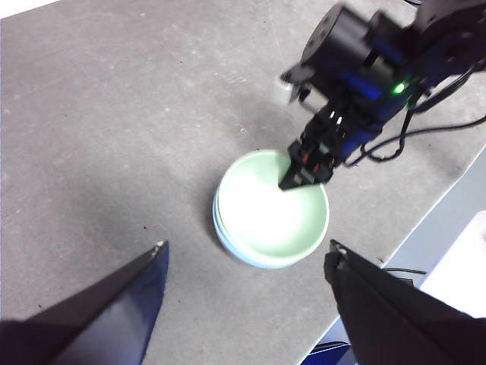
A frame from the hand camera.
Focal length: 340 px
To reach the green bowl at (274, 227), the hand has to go right.
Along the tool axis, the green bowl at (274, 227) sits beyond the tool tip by 0.278 m.
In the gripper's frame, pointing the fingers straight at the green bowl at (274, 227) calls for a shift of 0.033 m to the right and 0.137 m down.
